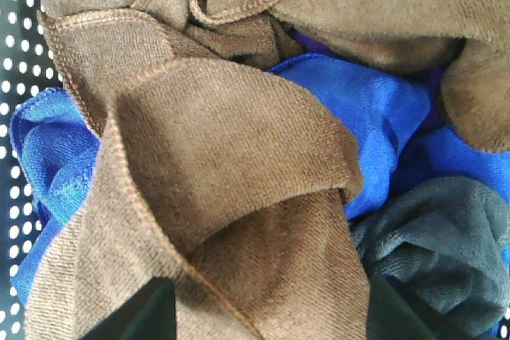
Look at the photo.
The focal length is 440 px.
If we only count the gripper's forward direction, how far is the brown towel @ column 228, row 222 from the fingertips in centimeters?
2.9 centimetres
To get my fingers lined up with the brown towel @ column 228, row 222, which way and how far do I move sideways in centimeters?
1.3 centimetres to the left
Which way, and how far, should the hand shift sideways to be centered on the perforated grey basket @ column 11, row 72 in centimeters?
11.8 centimetres to the left
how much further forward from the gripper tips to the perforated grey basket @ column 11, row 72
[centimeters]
10.9 centimetres
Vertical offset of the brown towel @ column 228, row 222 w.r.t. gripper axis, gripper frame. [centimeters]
1.3 centimetres up
